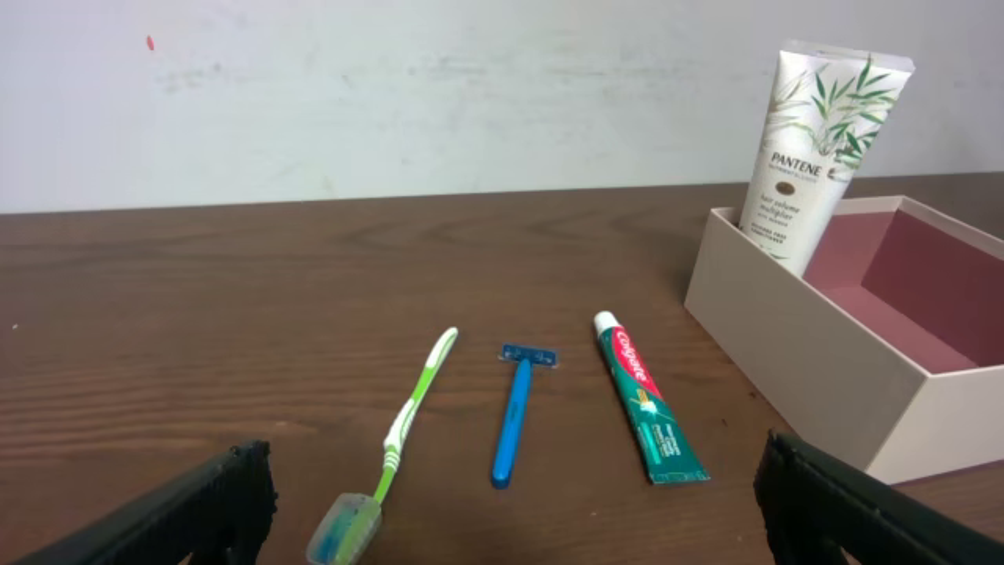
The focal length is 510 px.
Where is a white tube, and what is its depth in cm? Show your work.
Pixel: (838, 85)
Edges: (766, 120), (856, 169)
Span in pixels = √((856 − 766)² + (169 − 120)²) = 102 px
Real span ≈ 6.1 cm
Depth = focal length × real span ÷ span in pixels = 510 × 6.1 ÷ 102 = 30.5 cm
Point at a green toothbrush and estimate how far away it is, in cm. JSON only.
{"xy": [350, 523], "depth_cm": 24.7}
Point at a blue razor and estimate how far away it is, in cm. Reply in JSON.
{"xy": [527, 355], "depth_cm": 36.5}
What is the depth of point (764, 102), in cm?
63.3
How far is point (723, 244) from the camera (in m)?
0.372
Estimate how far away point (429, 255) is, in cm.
49.5
